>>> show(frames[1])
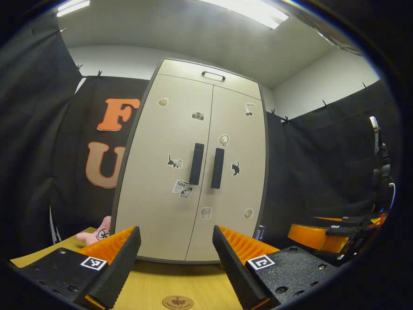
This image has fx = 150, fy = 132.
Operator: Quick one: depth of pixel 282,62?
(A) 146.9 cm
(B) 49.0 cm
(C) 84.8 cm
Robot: A
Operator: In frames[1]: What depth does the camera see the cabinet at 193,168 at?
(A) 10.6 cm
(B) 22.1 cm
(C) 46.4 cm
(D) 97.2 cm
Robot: C
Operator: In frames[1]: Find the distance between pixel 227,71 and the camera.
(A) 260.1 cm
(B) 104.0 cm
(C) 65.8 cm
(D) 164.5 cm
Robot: C
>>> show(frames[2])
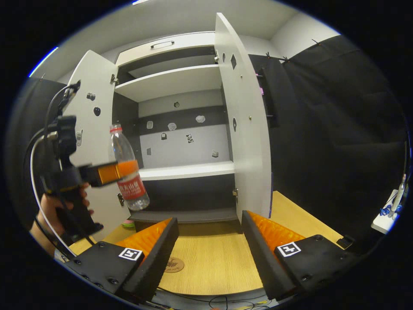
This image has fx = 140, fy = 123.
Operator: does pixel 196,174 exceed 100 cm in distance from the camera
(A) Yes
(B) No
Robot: B
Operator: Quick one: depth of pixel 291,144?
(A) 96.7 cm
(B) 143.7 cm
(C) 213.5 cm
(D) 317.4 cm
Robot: A
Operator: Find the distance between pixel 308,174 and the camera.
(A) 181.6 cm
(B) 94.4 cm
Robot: B
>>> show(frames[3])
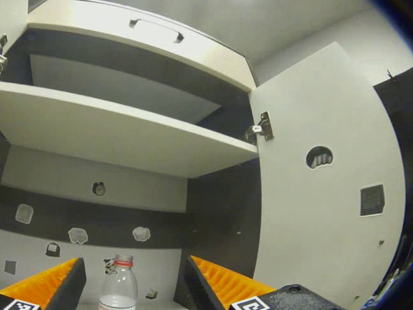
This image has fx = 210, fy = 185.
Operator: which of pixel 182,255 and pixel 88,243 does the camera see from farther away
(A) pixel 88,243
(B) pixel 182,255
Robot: B
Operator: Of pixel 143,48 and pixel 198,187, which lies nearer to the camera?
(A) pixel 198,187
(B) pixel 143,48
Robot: B
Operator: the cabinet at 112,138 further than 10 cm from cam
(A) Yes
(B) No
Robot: A
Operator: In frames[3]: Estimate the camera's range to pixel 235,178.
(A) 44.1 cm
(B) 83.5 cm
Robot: A
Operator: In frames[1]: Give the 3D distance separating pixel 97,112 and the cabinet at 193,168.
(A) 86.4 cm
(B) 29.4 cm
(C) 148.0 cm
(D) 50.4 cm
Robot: A
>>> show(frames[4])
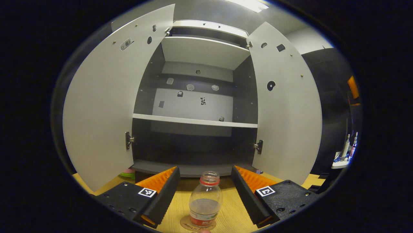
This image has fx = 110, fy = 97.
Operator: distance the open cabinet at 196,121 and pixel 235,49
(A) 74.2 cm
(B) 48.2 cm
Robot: B
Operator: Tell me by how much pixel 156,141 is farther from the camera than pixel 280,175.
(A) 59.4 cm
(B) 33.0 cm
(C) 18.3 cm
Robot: B
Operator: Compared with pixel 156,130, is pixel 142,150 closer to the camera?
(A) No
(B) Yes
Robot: B
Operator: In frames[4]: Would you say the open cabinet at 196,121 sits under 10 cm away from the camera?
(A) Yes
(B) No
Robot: B
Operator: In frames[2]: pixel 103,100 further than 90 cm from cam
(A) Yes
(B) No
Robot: B
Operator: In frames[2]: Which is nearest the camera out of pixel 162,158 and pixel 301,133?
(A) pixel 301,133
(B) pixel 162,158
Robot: B
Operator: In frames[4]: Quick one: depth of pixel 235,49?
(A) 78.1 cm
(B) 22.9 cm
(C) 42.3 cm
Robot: C
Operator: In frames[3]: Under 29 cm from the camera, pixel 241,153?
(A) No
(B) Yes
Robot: A
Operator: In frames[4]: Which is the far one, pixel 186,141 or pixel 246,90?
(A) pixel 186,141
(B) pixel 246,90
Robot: A
